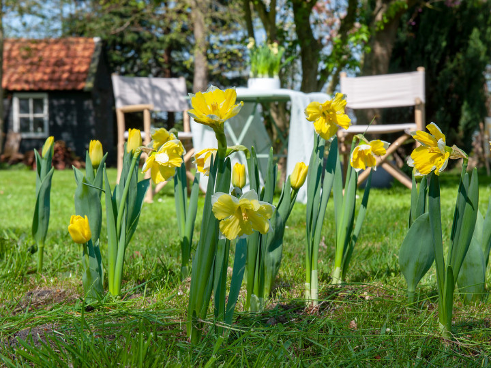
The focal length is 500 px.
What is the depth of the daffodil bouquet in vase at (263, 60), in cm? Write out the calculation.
Endpoints: (265, 42), (265, 89)
Real span ~ 36.2 cm
Span in pixels = 89 - 42 = 47 px
Distance from the camera = focal length * real span / span in pixels = 500 * 36.2 / 47 = 385.1 cm
